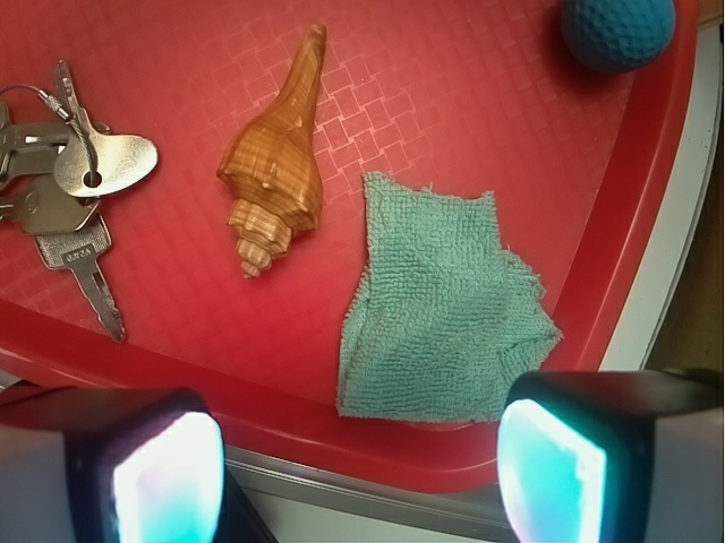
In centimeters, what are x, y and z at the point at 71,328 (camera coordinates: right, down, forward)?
(-10.1, 1.9, 13.2)

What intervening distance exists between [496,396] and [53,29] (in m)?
0.211

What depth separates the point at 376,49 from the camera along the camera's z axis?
130 mm

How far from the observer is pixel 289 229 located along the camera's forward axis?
11.4 cm

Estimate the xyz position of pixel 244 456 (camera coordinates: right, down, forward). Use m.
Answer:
(-0.039, 0.070, 0.143)

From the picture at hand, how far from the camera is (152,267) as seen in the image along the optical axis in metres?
0.133

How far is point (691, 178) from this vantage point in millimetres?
153

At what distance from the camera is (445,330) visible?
0.137 metres

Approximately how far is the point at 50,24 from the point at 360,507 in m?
0.220

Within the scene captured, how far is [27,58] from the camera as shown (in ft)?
0.385

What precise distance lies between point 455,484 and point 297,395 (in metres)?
0.071

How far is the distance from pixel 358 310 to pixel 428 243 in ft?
0.117

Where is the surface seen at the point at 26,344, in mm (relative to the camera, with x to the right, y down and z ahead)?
(-112, 24, 122)

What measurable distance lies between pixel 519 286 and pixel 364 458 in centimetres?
8.8

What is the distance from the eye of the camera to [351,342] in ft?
0.462

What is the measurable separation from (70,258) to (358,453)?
0.413 feet

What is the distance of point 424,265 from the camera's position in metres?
0.136

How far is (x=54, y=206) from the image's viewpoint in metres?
0.123
